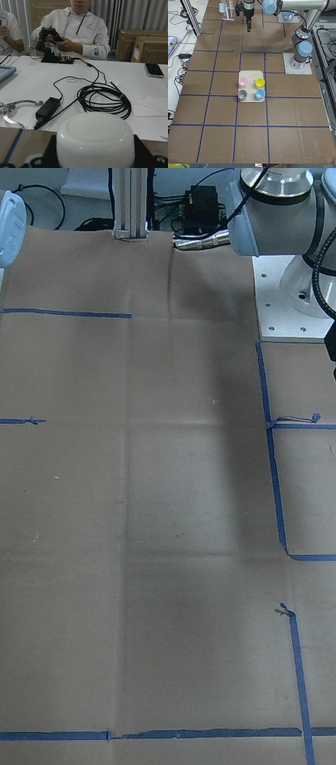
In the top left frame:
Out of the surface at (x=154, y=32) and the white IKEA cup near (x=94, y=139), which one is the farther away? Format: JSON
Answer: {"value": "surface at (x=154, y=32)"}
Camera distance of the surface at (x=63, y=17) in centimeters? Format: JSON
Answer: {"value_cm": 128.3}
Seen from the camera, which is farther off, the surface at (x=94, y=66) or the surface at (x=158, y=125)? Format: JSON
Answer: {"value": "surface at (x=94, y=66)"}
